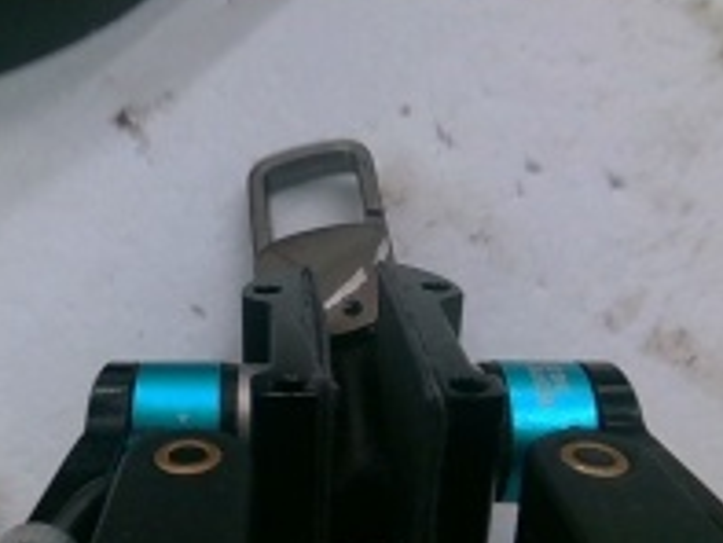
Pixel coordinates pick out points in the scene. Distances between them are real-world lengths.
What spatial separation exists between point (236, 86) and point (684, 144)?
0.083m

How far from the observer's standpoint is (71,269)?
0.433 ft

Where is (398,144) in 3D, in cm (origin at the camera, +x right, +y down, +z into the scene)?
(0.6, -2.3, 14.9)

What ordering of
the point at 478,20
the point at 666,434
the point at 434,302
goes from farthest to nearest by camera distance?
1. the point at 478,20
2. the point at 666,434
3. the point at 434,302

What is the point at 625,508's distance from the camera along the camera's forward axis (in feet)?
0.224

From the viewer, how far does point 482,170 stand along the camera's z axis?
5.76 inches

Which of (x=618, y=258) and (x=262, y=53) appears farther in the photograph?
(x=262, y=53)

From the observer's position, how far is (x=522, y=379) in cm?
8.8

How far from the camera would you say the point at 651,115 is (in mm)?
154

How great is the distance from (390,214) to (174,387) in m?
0.064

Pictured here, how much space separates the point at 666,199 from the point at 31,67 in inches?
4.81

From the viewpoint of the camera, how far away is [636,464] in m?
0.075

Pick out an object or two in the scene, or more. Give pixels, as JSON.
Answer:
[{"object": "grey metal clip", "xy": [317, 218]}]

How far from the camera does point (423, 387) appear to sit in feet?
0.272

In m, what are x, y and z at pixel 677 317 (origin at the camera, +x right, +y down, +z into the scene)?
(0.050, 0.008, 0.132)

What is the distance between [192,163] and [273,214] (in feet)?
0.070

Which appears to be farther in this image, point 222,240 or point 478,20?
point 478,20

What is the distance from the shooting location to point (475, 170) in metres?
0.146
